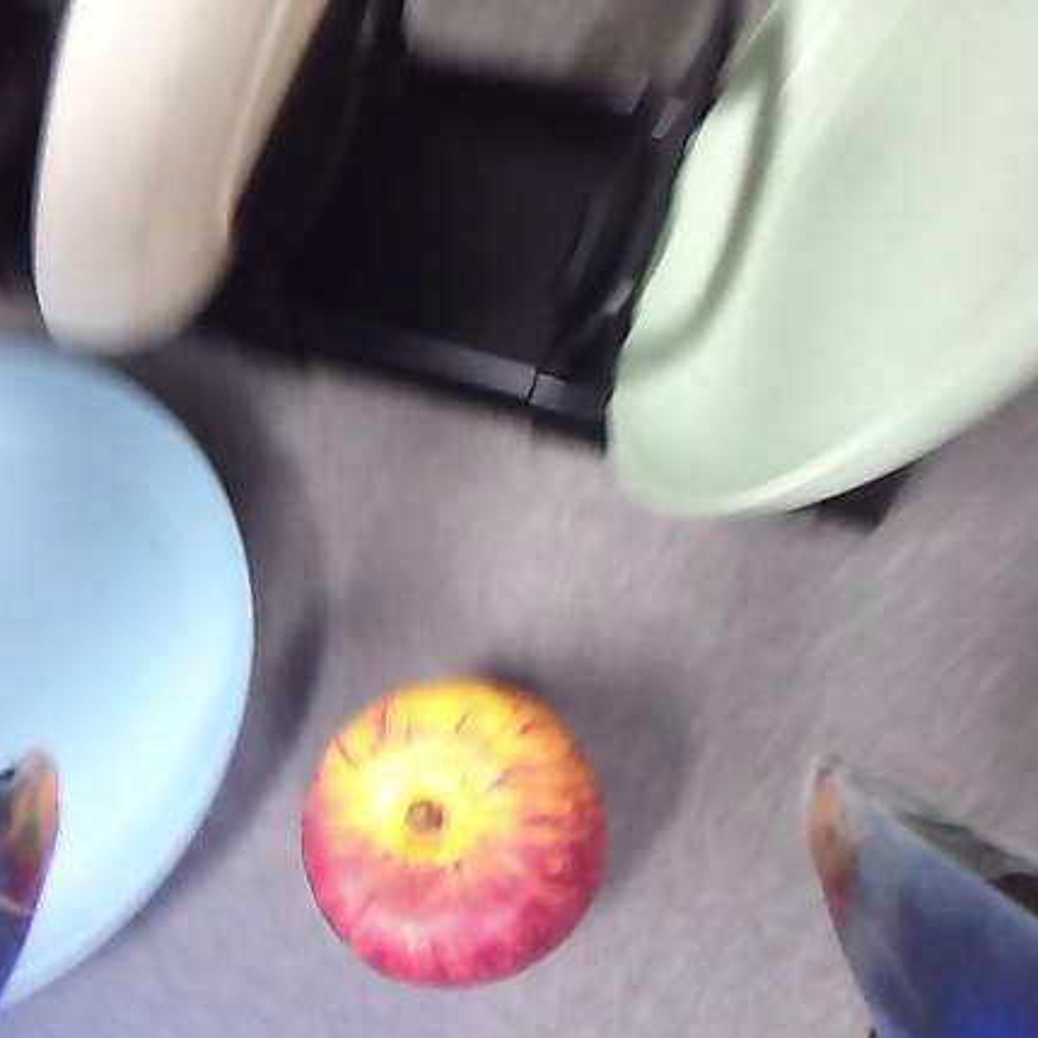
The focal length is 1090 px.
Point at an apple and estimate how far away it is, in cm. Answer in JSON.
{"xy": [455, 838], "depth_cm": 23.6}
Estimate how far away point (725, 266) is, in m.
0.313
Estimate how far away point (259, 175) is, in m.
0.275
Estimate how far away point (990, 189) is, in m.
0.203
